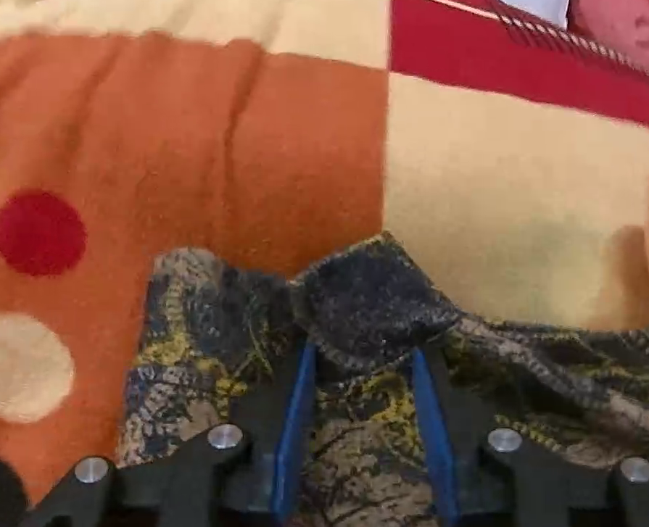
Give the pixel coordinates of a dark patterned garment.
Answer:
[596,362]

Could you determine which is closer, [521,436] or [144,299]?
[521,436]

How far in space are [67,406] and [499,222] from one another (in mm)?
133

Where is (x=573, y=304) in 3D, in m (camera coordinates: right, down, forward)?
(0.079, 0.014, 0.126)

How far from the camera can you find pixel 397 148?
0.133 m

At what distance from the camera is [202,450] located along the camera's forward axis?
0.248 feet

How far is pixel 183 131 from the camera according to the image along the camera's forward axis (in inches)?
5.06

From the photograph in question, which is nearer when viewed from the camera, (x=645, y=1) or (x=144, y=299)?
(x=144, y=299)

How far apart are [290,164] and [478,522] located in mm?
104

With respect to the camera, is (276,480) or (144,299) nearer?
(276,480)

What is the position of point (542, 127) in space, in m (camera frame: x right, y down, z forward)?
(0.081, -0.051, 0.146)

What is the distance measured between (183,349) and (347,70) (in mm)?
110

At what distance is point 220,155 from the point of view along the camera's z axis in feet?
0.415

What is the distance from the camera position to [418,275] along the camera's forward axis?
0.116 meters

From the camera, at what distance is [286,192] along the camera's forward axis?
125 millimetres

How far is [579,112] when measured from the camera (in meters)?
0.155

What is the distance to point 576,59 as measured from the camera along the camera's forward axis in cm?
21.1

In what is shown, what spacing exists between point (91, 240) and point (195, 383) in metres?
0.051
